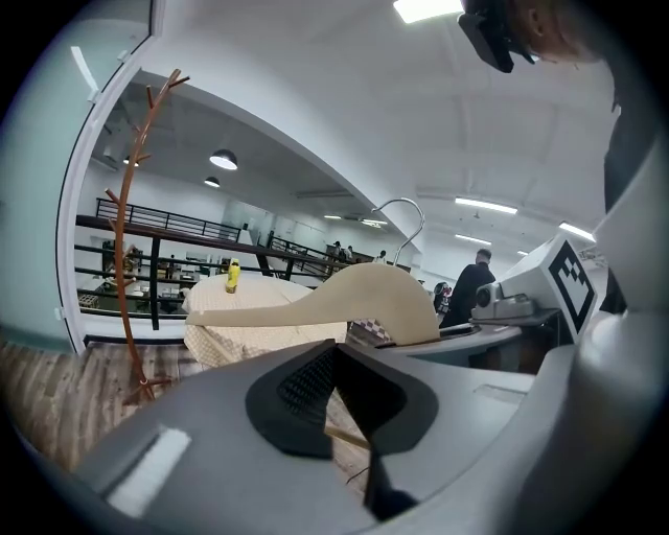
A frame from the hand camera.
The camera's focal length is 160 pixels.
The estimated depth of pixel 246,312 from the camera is 5.9 in.
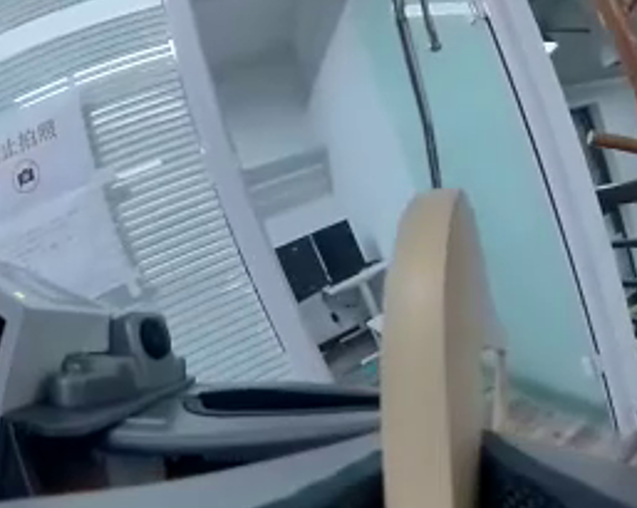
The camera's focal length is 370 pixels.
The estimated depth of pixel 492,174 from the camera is 54.2 in.
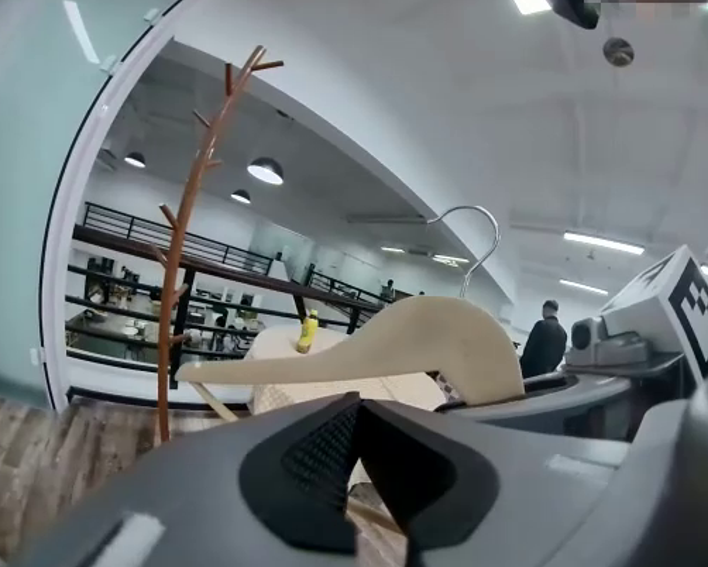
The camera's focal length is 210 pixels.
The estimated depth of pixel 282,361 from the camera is 5.8 in.
